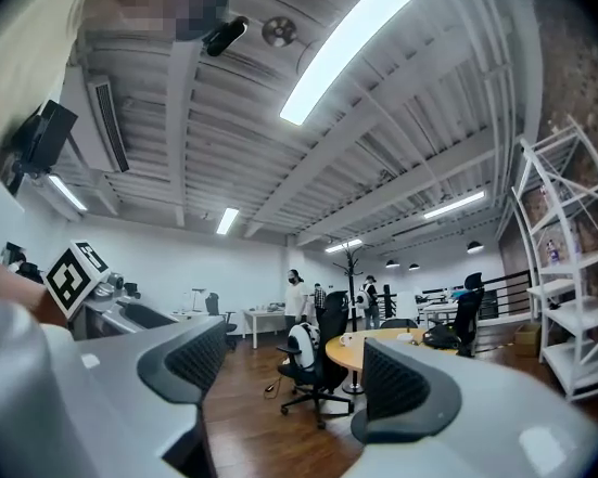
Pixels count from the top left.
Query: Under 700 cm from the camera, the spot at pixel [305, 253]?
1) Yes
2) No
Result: 1
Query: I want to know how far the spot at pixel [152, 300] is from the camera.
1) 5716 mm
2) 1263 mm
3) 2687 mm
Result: 3
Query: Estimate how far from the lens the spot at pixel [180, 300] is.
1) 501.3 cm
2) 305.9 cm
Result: 2
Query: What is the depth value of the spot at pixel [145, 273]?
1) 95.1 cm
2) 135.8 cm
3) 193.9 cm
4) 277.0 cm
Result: 4
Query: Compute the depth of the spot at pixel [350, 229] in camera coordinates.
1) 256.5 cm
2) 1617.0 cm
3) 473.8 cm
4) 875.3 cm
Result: 3
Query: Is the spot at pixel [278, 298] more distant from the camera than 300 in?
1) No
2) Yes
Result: 1
